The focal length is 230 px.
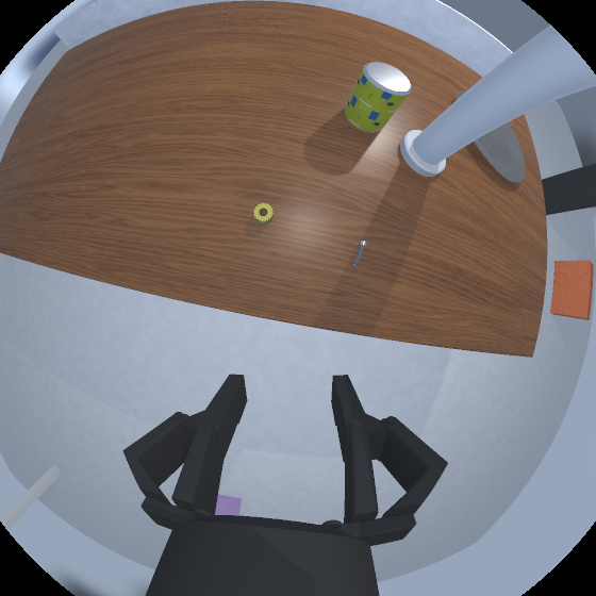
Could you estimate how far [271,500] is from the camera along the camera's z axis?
104.4 centimetres

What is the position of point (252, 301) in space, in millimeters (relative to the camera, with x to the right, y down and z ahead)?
(-62, 5, 312)

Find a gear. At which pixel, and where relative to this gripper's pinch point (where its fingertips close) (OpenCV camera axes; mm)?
(262, 210), offset (-42, -175, 158)

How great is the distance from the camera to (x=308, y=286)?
317 mm

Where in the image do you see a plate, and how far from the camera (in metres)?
[502, 151], 0.330 metres

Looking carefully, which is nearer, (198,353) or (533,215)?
(533,215)

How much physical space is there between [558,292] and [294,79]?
2.441 meters

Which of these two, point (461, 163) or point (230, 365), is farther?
point (230, 365)

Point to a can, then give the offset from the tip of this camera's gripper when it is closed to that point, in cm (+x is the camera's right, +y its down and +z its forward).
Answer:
(377, 96), offset (11.2, -32.8, 7.8)

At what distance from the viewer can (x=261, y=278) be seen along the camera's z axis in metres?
0.310

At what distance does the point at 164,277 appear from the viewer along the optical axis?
0.297 m

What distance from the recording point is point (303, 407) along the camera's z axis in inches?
39.51

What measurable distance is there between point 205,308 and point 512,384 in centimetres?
216.7

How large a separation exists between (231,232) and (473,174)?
1.567ft

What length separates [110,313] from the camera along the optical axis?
2.906 ft

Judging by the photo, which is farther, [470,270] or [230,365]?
[230,365]

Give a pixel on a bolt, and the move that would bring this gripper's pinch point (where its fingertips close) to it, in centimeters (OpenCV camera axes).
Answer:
(360,251), offset (9.3, -12.2, 17.6)

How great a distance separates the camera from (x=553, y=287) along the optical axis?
114.3cm

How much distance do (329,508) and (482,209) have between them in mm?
1760

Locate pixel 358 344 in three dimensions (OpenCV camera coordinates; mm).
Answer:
(270, 208, 1002)

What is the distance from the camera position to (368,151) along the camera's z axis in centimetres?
30.9
